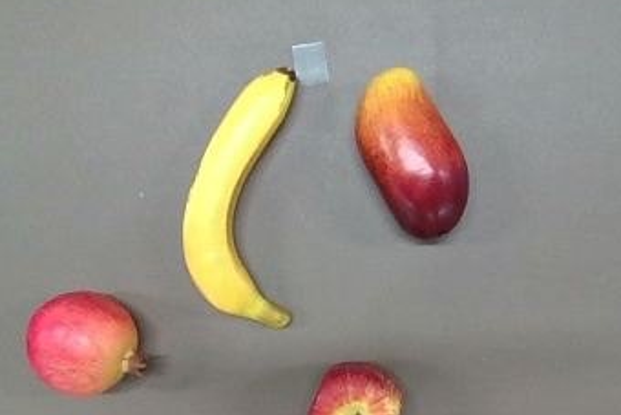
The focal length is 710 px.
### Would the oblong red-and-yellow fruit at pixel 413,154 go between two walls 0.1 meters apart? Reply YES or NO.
YES

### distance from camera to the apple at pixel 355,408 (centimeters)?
50.4 centimeters.

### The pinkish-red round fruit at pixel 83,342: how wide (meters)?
It measures about 0.079 meters.

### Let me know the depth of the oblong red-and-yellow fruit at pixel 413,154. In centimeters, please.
Roughly 47.8 centimeters.

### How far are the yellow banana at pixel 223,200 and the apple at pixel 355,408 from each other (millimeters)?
It's about 177 millimeters.

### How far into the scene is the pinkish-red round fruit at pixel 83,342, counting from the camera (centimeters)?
The pinkish-red round fruit at pixel 83,342 sits about 49.7 centimeters away.

